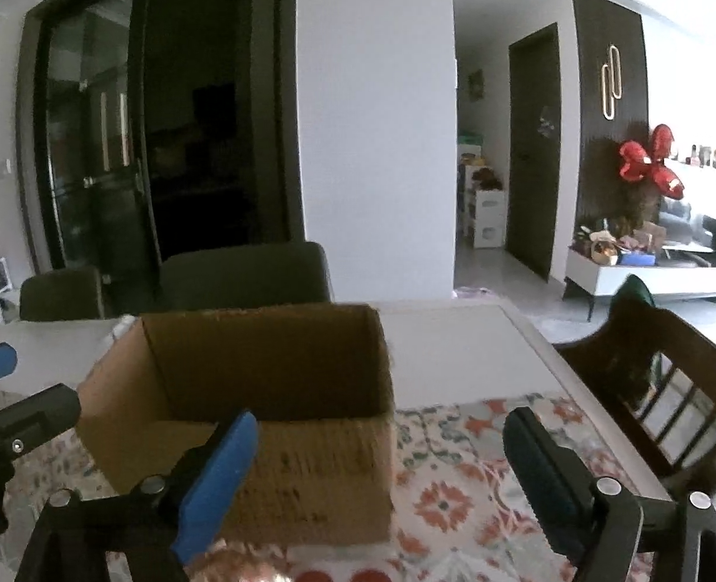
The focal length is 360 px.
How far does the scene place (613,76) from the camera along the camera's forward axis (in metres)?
1.656

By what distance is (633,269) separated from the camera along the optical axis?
1.829m

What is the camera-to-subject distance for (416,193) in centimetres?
135.0

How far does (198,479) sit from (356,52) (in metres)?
1.410

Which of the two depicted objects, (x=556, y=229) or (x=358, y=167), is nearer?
(x=358, y=167)

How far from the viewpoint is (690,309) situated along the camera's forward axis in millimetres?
1932

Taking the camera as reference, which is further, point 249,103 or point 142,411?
point 249,103

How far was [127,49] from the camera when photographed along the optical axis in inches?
44.45

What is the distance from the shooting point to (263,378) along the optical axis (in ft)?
1.102

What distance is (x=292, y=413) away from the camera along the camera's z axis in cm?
35.6

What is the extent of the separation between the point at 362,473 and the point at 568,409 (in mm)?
304

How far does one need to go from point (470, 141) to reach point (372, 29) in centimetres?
300.8

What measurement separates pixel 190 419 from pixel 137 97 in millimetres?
1548

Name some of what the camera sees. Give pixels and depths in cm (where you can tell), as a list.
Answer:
- wooden chair (669, 391)
- open cardboard box (257, 403): 34.9 cm

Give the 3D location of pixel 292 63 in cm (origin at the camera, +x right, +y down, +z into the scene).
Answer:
(-25.2, -84.1, 113.7)

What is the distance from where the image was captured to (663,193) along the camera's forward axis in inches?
68.14

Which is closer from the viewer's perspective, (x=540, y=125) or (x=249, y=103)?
(x=249, y=103)

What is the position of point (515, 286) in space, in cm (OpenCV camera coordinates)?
(120.5, -4.0, 260.1)
